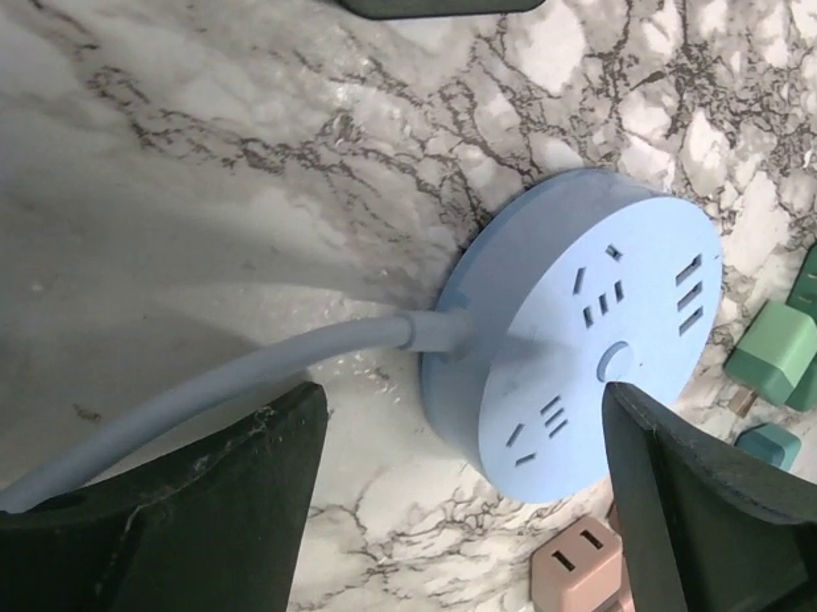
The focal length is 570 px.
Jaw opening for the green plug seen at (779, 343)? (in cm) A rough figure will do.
4cm
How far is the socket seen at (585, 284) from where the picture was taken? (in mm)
154mm
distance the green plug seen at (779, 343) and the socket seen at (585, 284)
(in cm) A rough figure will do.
18cm
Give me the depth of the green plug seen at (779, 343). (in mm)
291mm
